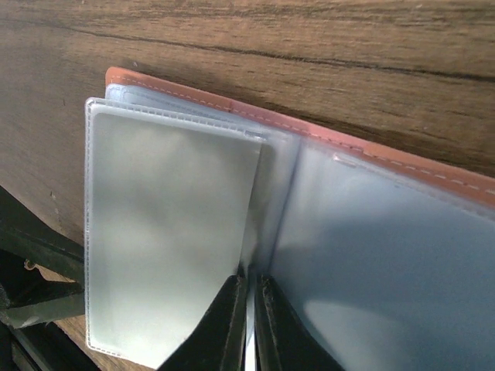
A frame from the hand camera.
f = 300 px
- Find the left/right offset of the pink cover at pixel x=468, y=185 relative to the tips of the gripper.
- right 2 inches
